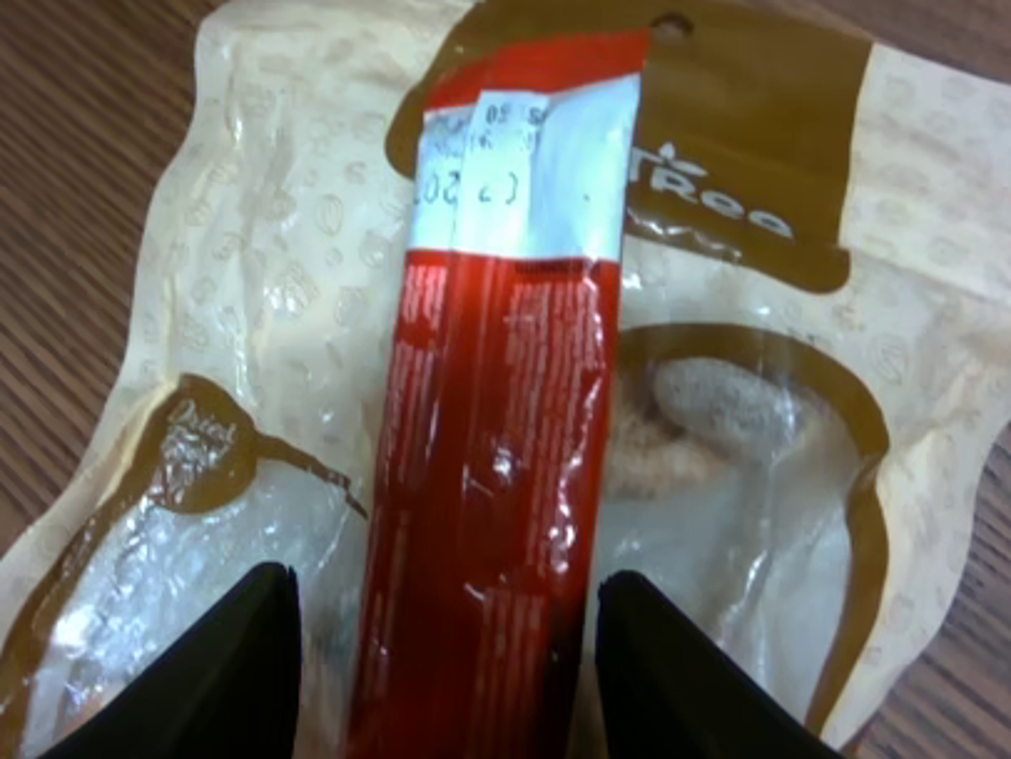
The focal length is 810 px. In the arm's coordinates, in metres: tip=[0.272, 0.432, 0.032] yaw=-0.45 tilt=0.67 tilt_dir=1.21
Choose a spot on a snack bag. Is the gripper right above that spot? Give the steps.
Snack bag: at (870, 195)
Where the gripper would land: (454, 608)
Gap right in the image: about 0.063 m
Gap up in the image: about 0.060 m
Image right, in the arm's axes = (cos(yaw), sin(yaw)) = (cos(-0.45), sin(-0.45)) = (0.900, -0.435)
Image up, in the arm's axes = (-sin(yaw), cos(yaw)) = (0.435, 0.900)
Move = gap right * image right + gap up * image up = 0.063 * (0.900, -0.435) + 0.060 * (0.435, 0.900) = (0.083, 0.027) m
Goal = tip + move = (0.272, 0.432) + (0.083, 0.027) = (0.355, 0.459) m
Distance to move = sqrt(0.083^2 + 0.027^2) = 0.087 m
Lined up (within 0.02 m)? 0.087 >= 0.02, so no
